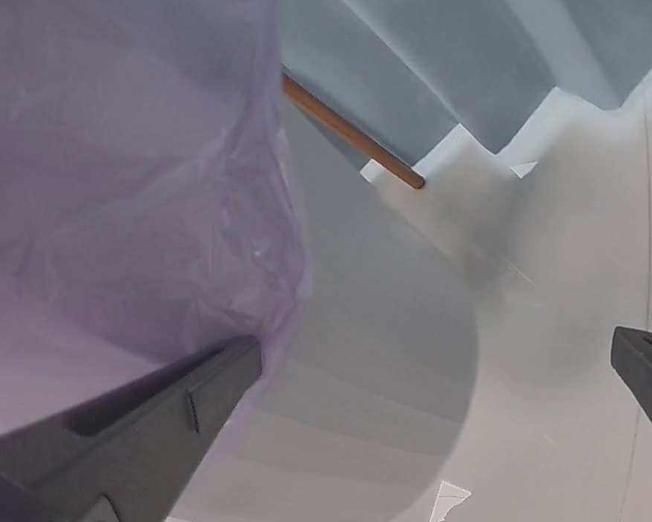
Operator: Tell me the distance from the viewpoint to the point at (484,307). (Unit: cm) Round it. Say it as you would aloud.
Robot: forty-six centimetres
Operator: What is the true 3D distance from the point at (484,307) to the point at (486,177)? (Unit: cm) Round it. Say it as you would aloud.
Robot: twenty-one centimetres
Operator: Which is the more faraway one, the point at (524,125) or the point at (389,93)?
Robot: the point at (389,93)
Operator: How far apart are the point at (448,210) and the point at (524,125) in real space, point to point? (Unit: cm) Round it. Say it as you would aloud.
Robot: eighteen centimetres
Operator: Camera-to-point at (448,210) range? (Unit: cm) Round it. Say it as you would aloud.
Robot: sixty centimetres
